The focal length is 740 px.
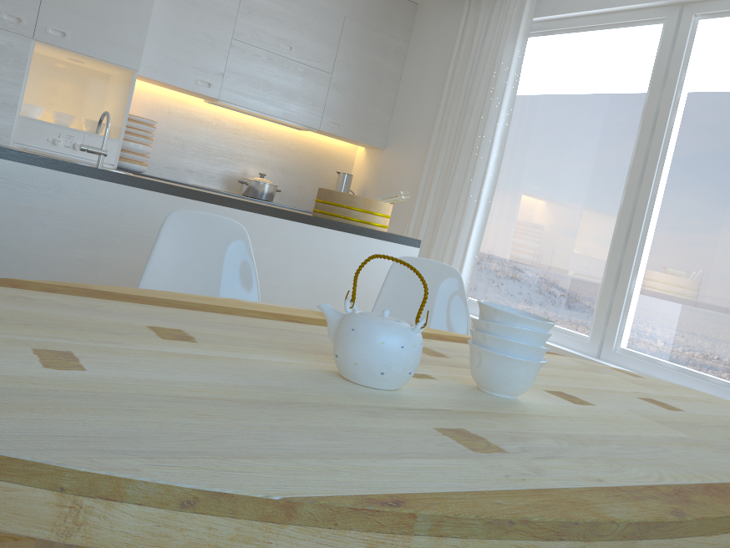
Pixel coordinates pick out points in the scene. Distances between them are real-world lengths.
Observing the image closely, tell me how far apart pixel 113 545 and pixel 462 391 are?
2.58 ft

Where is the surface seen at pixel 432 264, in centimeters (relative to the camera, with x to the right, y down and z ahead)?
(24, -3, 261)

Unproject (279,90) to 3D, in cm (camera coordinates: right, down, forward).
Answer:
(-60, -129, 515)

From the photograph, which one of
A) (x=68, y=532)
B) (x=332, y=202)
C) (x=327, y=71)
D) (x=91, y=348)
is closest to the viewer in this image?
(x=68, y=532)

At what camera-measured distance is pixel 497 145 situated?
4.63 meters

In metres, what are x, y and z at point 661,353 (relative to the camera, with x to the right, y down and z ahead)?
(1.47, 0.39, 3.67)

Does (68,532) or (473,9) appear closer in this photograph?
(68,532)

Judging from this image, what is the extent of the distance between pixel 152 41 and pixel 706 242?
3439 millimetres

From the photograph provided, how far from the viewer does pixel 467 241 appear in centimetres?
467

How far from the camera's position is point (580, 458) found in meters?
1.06

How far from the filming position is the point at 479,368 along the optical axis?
1.36 m

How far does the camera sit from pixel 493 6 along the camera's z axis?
4868 millimetres

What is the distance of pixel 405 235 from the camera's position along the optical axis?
5227 mm

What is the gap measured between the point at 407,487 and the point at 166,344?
21.3 inches

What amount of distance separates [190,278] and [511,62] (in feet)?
10.2

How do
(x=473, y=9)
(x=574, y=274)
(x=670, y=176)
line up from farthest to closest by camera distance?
(x=473, y=9) > (x=574, y=274) > (x=670, y=176)

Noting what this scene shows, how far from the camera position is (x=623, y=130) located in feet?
13.2

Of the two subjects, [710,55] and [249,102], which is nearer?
[710,55]

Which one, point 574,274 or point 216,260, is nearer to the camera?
point 216,260

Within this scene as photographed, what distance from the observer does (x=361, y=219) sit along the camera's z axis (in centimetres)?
345

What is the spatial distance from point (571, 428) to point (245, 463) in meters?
0.68

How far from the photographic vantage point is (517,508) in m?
0.79

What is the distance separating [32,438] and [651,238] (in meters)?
3.61
